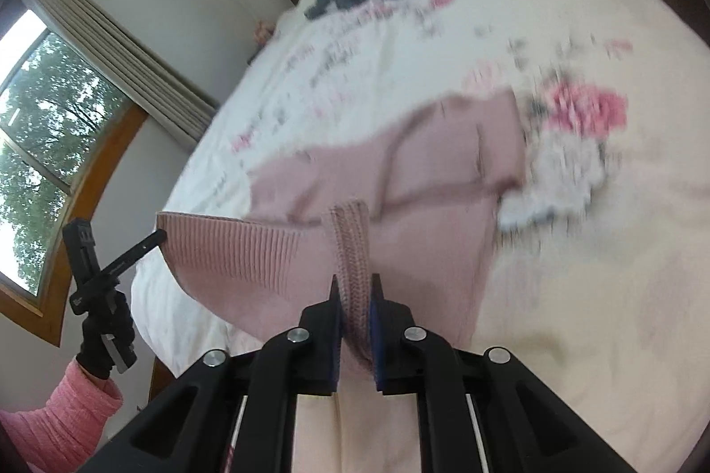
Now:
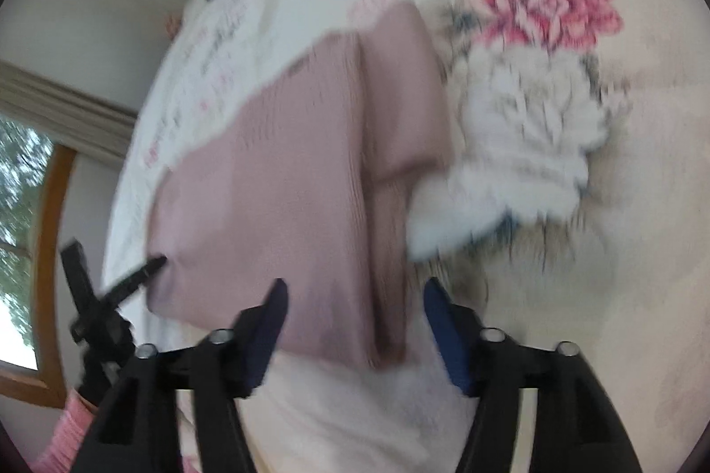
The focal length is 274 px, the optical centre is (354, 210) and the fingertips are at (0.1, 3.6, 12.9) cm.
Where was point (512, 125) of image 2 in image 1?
[557, 172]
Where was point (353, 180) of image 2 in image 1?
[472, 193]
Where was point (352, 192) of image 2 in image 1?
[471, 199]
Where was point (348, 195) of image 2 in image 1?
[470, 201]
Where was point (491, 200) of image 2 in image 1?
[544, 204]
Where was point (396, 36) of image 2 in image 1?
[501, 112]
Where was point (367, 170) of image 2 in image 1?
[478, 185]
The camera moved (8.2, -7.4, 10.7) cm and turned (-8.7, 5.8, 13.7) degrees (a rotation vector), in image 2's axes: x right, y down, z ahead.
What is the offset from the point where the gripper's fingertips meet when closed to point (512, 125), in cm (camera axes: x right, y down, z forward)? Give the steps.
In image 1: (557, 172)
Lens distortion: too large to triangulate
Depth by eye: about 12.0 cm
Right of the camera: about 8.2 cm
Down from the camera: about -4.4 cm
Offset = (right, down, depth) - fingertips = (8.2, -4.4, 12.0) - (0.1, 3.6, 12.9) = (8.1, -8.0, -0.9) cm
Would the fingertips close on that exact spot? no
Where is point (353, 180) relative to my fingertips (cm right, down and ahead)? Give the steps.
In image 1: (472, 193)
Lens distortion: too large to triangulate
Depth by eye: about 15.8 cm
Right of the camera = (x - centre x) * depth / focal length = (353 - 354) * 15.8 / 274 = -0.1 cm
Down from the camera = (y - centre y) * depth / focal length = (180 - 210) * 15.8 / 274 = -1.7 cm
Offset = (right, down, depth) - fingertips = (-0.1, -1.7, 15.8) - (0.1, 3.6, 12.9) = (-0.2, -5.3, 2.9) cm
Would the fingertips close on that exact spot? no
